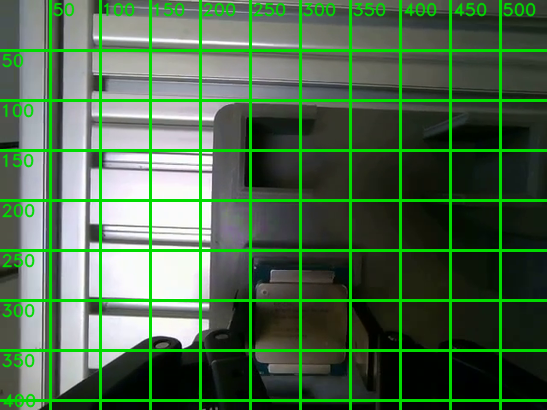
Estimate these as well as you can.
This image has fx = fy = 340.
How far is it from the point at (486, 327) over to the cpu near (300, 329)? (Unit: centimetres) 10.4 cm.
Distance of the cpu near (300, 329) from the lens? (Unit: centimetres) 15.4 cm.
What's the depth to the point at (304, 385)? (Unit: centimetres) 17.8 cm.
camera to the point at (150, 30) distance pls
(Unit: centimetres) 17.5 cm.
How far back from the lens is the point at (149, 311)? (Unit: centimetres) 18.5 cm.
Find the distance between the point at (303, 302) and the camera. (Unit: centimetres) 15.4 cm.
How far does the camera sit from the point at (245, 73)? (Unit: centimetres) 17.7 cm.
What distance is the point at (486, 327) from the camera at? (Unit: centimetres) 17.8 cm.
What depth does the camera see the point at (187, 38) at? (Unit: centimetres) 17.6 cm.
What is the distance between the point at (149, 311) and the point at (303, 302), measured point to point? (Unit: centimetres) 8.9 cm.
